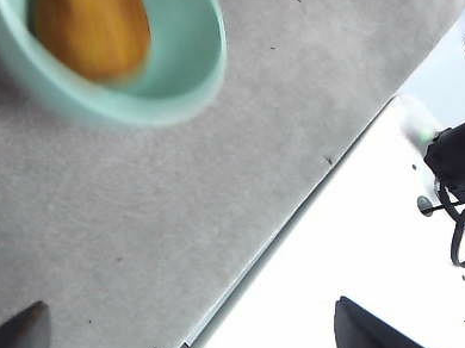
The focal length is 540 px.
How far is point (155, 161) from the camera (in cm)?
36.2
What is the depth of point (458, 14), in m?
0.64
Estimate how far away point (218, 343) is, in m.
0.34
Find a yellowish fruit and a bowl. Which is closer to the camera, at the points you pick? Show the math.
Yellowish fruit: pixel (91, 17), depth ≈ 29.8 cm
Bowl: pixel (197, 64), depth ≈ 33.2 cm
Depths: 29.8 < 33.2
Closer to the camera: yellowish fruit
